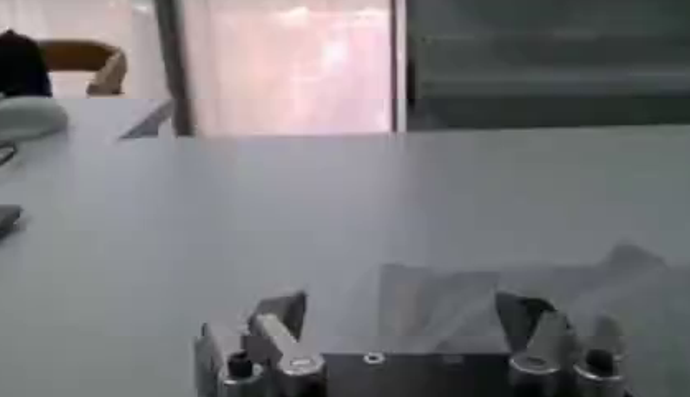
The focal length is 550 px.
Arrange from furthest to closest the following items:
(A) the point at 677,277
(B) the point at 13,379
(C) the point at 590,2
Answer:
(C) the point at 590,2 → (A) the point at 677,277 → (B) the point at 13,379

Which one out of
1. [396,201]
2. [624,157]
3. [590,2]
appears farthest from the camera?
[590,2]

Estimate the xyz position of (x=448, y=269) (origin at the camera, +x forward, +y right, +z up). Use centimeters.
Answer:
(33.8, 6.5, -4.4)

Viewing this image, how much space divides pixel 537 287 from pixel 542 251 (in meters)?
0.044

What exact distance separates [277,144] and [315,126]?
120.6 cm

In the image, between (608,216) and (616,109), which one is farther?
(616,109)

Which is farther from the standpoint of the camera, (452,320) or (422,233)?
(422,233)

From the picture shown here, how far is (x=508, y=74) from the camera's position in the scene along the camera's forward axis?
110.3 centimetres

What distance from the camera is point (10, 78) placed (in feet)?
4.883

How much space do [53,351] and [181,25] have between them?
1554 mm

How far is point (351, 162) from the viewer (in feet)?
1.682

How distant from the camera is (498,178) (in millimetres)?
465

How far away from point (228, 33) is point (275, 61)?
16.7 centimetres

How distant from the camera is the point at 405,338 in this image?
0.282m

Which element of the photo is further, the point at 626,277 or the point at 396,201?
the point at 396,201

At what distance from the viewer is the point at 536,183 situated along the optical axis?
0.450 meters

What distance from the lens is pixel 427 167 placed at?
0.495 m

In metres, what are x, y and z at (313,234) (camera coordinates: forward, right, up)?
(0.389, -0.022, -0.025)

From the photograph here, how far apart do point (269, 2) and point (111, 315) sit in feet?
4.797

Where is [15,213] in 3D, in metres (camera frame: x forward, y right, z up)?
(0.420, -0.247, -0.011)

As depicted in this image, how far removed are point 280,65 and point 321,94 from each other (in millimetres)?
157

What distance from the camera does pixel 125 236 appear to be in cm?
40.0

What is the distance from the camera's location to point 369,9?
1.593 m
